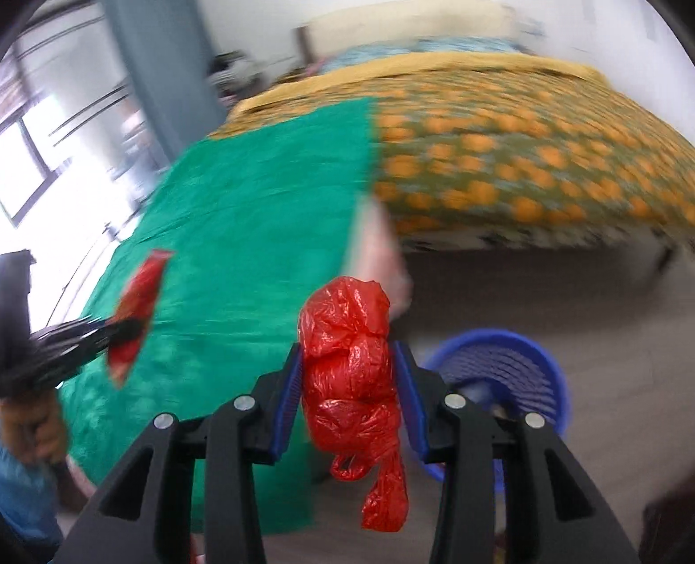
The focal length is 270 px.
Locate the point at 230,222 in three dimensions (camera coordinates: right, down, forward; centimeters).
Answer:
(-17.6, -9.0, 38.1)

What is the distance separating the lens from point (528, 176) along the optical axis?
0.382 metres

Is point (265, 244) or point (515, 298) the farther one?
point (515, 298)

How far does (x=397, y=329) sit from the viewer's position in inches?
28.64

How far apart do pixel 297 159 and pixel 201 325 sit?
1.138 feet

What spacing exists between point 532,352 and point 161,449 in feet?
1.521

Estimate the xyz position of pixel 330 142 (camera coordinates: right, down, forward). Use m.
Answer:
(-0.032, -0.268, 0.475)

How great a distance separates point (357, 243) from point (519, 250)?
29.32 inches

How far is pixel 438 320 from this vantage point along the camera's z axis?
707 mm

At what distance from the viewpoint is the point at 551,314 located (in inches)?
23.80

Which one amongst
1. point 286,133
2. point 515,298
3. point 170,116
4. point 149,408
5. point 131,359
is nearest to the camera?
point 131,359

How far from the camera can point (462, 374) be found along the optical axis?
48.1 cm

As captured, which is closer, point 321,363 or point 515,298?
point 321,363

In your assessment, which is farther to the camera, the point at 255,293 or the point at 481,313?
the point at 481,313

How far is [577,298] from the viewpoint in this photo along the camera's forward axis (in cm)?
59.8

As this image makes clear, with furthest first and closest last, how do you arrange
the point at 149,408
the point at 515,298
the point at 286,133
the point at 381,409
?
the point at 515,298, the point at 286,133, the point at 149,408, the point at 381,409

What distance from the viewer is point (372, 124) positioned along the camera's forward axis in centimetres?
47.6

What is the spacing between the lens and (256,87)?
1.896 metres

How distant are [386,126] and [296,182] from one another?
225 millimetres

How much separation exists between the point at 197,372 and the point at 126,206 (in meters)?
3.285

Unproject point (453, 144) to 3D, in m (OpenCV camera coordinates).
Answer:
(0.192, -0.249, 0.425)

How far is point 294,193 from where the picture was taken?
0.379 meters

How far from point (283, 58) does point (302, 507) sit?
9.068 feet
